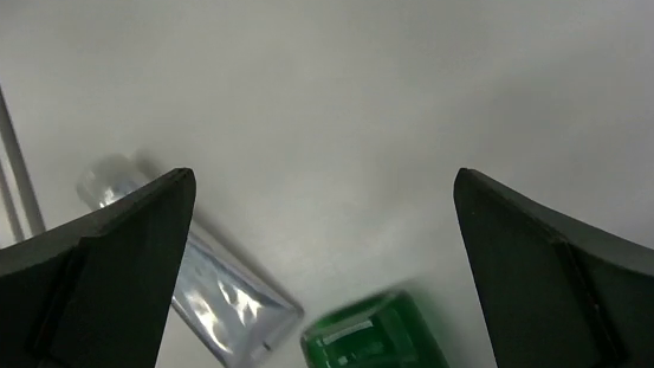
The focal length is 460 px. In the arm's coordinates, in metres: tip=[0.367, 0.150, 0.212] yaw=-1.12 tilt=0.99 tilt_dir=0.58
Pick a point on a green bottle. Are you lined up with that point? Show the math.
Green bottle: pixel (371, 350)
Spot straight below the gripper: (379, 174)
Error right in the image ~ -0.003 m
Error up in the image ~ -0.112 m
Image right, in the arm's axes = (cos(yaw), sin(yaw)) = (cos(-1.12), sin(-1.12)) = (0.436, -0.900)
Image up, in the arm's axes = (-sin(yaw), cos(yaw)) = (0.900, 0.436)
Move = error right * image right + error up * image up = -0.003 * (0.436, -0.900) + (-0.112) * (0.900, 0.436) = (-0.102, -0.046) m
Target = tip + move = (0.367, 0.150) + (-0.102, -0.046) = (0.265, 0.104) m
Distance to move = sqrt((-0.102)**2 + (-0.046)**2) = 0.112 m
Lined up (within 0.02 m)? 0.112 >= 0.02, so no
